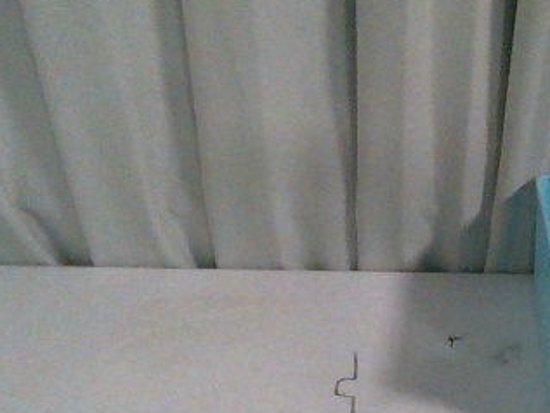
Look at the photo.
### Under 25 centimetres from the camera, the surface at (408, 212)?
no

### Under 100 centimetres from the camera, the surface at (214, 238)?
yes

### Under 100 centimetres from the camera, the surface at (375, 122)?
yes

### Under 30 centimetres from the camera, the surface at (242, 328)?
no

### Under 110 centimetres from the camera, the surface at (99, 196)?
yes

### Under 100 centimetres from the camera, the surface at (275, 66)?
yes

